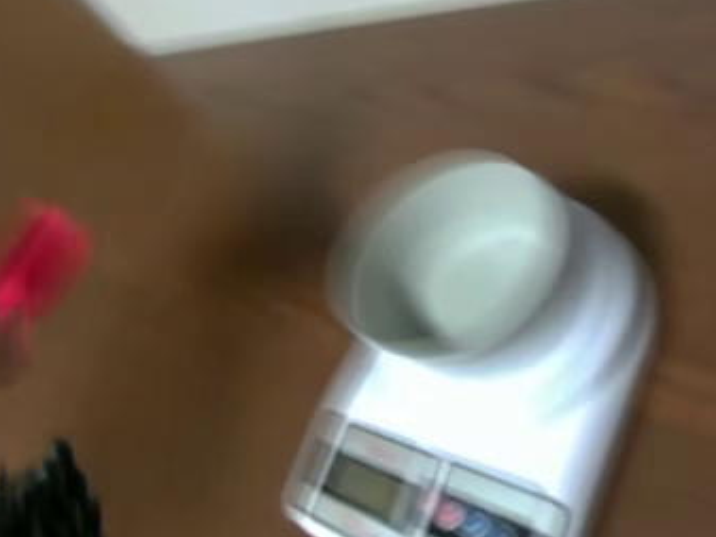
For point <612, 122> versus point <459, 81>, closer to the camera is point <612, 122>.
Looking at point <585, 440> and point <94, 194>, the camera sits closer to point <585, 440>.
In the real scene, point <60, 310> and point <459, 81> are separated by 0.43 m, point to point.
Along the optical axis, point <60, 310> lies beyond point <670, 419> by 0.36 m.
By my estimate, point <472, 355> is 0.32 m from the camera.
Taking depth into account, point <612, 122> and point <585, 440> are 0.22 m apart.
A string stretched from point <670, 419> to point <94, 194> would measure 0.66 m.
